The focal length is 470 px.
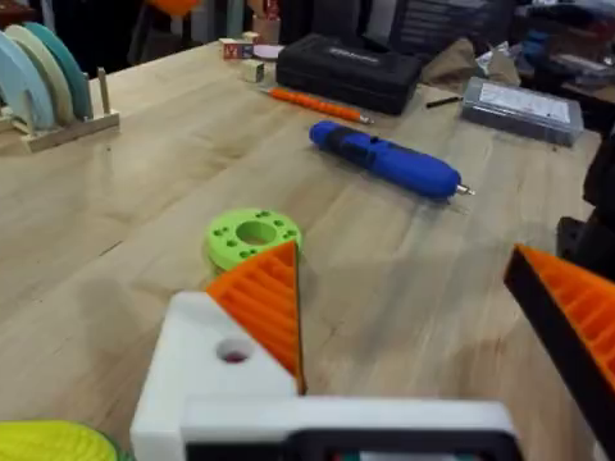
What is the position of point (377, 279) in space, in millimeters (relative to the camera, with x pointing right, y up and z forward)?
(65, -46, 436)

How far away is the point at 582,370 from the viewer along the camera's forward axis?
154mm

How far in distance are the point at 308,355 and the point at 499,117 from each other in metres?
0.64

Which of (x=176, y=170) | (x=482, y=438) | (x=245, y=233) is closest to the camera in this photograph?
(x=482, y=438)

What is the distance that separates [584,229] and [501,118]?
0.41 metres

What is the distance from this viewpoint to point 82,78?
54.0cm

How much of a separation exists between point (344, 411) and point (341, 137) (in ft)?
1.74

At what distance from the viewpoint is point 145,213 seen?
46.6cm

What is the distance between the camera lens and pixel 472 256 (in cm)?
49.0

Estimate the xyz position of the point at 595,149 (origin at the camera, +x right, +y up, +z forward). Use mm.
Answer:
(482, 136, 798)

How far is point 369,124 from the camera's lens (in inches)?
29.16

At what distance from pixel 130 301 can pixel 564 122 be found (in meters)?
0.79

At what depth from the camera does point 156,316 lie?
0.36 m

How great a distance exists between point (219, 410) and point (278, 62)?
767 mm

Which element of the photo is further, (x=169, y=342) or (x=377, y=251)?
(x=377, y=251)

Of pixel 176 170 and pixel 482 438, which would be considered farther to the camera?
pixel 176 170

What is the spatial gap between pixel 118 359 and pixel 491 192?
48.9cm

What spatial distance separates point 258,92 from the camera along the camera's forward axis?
0.79 metres

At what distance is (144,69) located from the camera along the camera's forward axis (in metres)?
0.80

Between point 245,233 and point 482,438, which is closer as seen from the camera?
point 482,438

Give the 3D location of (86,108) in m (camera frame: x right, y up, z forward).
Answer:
(-0.268, 0.148, 0.561)

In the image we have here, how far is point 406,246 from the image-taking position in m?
0.49

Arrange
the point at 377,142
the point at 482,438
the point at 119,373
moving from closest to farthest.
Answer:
the point at 482,438 < the point at 119,373 < the point at 377,142
